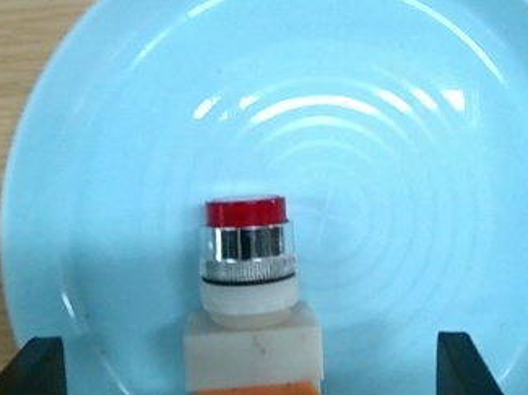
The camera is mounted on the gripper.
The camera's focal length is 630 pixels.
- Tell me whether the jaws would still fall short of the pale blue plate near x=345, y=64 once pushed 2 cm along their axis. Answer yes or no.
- yes
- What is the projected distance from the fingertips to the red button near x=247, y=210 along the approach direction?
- 2 cm
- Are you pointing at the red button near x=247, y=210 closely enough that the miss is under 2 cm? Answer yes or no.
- no
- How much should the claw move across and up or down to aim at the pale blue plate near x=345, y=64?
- 3 cm to the right, then 7 cm up
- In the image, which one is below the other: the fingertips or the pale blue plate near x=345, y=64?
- the fingertips
